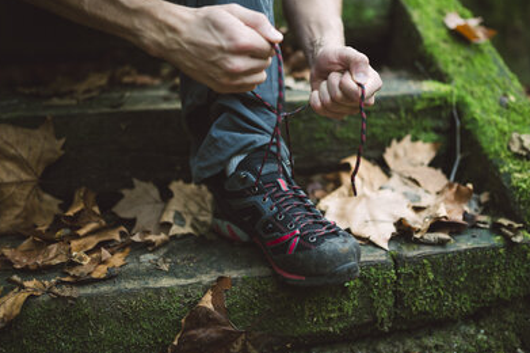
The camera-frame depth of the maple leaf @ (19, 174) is 97.6 cm.
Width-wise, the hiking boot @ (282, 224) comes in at 10.1 cm.
